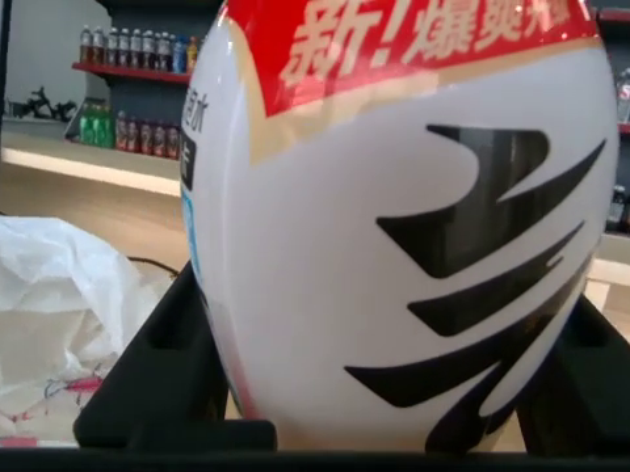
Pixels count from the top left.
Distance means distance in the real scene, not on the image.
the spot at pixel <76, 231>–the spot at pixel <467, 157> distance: 42.9cm.
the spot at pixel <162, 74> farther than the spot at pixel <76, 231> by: 152.2cm.
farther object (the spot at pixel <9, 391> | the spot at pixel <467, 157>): The spot at pixel <9, 391>.
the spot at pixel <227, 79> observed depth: 5.9cm.
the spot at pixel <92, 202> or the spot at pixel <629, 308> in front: The spot at pixel <629, 308>.
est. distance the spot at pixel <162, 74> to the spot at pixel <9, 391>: 181.3cm.
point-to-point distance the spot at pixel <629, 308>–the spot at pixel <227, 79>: 50.5cm.
